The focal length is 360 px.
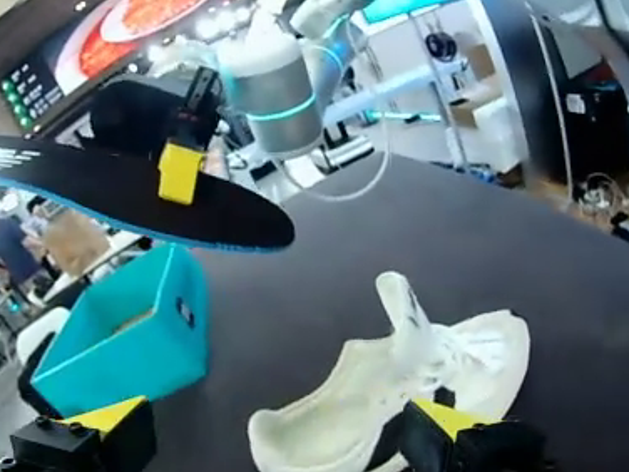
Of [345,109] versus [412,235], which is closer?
[412,235]

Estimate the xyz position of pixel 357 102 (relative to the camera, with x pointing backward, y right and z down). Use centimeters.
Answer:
(-255.9, 33.7, -101.5)

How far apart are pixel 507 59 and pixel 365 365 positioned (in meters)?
2.00

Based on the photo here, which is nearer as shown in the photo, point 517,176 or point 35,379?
point 35,379

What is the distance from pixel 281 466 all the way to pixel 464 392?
0.17 meters

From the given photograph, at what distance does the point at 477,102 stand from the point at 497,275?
6.208ft

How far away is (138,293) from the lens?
2.619 feet

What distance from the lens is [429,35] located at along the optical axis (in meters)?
2.97

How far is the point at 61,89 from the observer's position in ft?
15.69

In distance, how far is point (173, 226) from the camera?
0.622 feet

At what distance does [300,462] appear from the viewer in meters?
0.23

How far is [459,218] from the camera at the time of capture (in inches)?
24.15

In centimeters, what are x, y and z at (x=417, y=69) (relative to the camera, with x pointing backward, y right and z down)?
(-270.7, 89.7, -142.8)

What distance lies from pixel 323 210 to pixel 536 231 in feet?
1.79

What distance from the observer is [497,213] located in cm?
57.3

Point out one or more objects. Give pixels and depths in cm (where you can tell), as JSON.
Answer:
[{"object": "shoe", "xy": [367, 405]}, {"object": "insole", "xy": [132, 188], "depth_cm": 19.4}]

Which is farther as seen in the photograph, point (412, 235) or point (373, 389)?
point (412, 235)

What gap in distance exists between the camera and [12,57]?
3.95 metres
